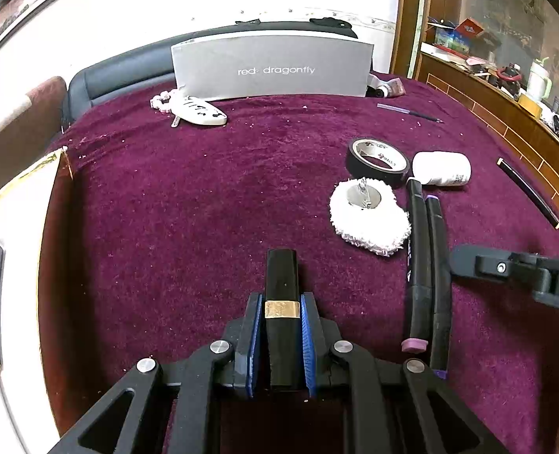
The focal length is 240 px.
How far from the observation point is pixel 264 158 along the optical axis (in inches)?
8.31

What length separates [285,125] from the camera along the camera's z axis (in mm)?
255

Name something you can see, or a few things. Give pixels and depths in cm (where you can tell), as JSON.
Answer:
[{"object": "black lipstick tube", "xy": [281, 277], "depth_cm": 11.7}, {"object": "white puff", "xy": [369, 220], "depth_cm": 13.4}, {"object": "tape roll", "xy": [377, 162]}, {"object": "maroon cloth", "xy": [198, 211], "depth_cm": 16.9}]

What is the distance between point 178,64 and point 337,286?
32.9 cm

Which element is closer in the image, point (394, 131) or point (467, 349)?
point (467, 349)

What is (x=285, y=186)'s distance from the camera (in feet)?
0.613

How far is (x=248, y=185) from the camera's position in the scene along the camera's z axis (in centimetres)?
18.7

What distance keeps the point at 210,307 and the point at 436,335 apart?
0.124 meters

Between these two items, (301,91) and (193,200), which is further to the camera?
(301,91)

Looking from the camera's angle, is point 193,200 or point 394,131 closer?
point 193,200

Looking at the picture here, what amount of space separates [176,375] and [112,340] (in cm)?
7.7

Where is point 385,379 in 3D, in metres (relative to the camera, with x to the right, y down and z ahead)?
(0.035, 0.049, 0.061)

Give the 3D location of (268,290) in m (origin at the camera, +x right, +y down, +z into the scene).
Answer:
(-0.005, 0.030, 0.112)

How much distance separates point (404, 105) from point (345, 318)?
1.237 ft

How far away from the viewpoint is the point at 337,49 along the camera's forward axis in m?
0.264

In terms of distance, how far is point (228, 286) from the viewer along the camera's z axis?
131 millimetres

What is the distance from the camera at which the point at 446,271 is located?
0.120 metres

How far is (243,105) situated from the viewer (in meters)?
0.292
